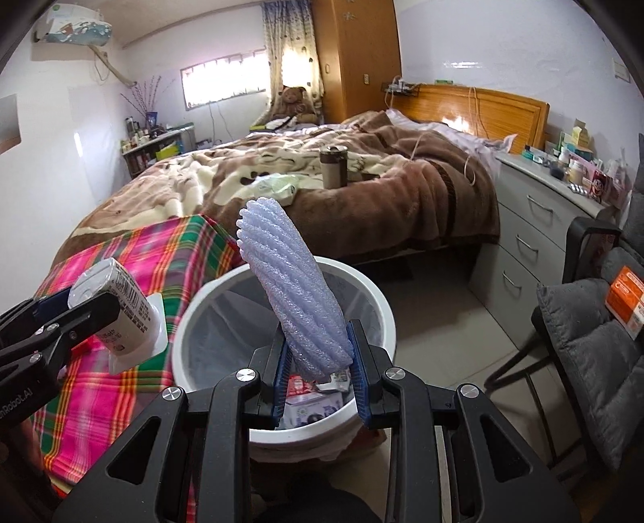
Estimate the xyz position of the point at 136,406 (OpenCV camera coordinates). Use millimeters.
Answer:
(-180, 140, 171)

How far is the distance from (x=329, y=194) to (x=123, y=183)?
2.296 metres

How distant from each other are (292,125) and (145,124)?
1652 mm

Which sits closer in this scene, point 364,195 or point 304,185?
point 364,195

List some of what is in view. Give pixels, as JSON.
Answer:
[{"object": "lavender foam net sleeve", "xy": [290, 294]}]

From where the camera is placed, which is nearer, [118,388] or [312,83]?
[118,388]

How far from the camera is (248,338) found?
1.102ft

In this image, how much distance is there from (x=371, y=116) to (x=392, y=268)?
1.087m

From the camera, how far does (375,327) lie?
26.1 cm

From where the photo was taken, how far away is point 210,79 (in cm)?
187.1

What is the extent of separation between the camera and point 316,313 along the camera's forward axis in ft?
0.337

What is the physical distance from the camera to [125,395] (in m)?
0.180

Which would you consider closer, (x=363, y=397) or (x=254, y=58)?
(x=363, y=397)

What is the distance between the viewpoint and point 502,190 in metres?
0.598

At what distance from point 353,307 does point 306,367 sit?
223 mm

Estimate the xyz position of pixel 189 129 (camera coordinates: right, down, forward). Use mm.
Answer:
(-1299, -1426, 2027)

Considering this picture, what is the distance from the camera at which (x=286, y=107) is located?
212.0 centimetres

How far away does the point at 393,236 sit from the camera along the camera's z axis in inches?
26.09
